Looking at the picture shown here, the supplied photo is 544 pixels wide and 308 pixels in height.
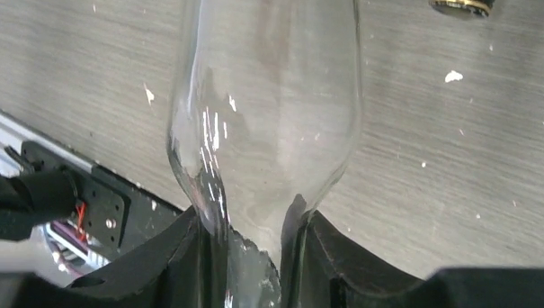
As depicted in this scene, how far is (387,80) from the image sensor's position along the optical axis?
0.287 m

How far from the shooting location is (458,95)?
10.49 inches

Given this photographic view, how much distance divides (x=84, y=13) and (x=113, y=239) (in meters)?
0.257

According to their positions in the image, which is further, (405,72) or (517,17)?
(405,72)

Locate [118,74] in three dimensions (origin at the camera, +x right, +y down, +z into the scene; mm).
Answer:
(-166, -86, 414)

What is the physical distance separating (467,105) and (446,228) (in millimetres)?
87

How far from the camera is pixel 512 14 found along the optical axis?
0.808ft

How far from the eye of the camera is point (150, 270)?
0.079 meters

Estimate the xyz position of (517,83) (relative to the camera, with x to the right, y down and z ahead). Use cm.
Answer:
(15.5, -4.5, 25.0)

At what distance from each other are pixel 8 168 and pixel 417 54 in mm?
552

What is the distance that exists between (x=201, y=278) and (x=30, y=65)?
1.630ft

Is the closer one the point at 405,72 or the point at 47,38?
the point at 405,72

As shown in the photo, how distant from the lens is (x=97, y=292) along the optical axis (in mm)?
61

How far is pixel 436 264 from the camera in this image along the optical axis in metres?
0.287

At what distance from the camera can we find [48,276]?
1.725 feet

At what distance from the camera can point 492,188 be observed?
0.865ft

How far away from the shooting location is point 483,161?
26.5 centimetres

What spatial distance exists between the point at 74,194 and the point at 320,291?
1.444ft

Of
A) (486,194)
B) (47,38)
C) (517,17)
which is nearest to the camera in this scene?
(517,17)

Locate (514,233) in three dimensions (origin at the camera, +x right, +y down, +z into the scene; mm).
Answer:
(161, 53, 261)

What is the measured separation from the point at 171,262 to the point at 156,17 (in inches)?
13.62

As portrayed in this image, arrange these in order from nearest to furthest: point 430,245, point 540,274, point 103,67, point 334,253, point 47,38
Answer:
point 540,274 < point 334,253 < point 430,245 < point 103,67 < point 47,38

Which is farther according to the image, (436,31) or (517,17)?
(436,31)
